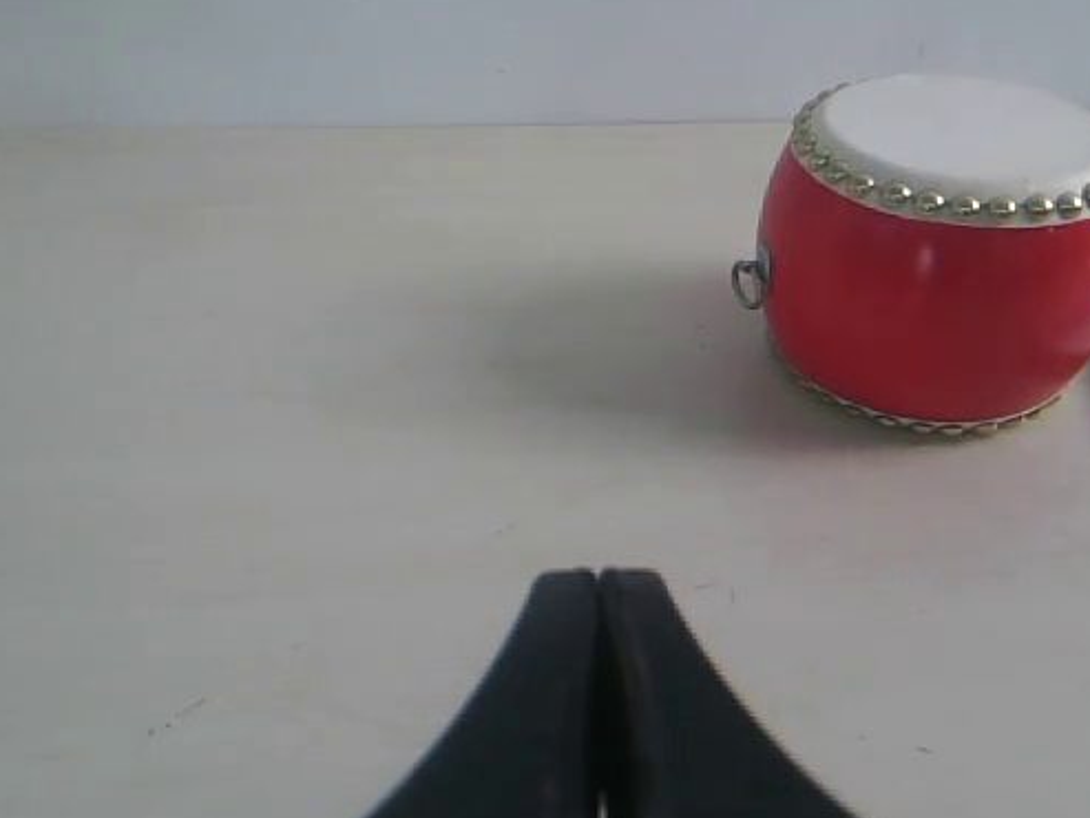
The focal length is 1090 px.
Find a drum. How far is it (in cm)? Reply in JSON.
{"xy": [947, 288], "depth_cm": 37.5}
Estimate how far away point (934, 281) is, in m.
0.375
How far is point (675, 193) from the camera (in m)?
0.583
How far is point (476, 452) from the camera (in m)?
0.408
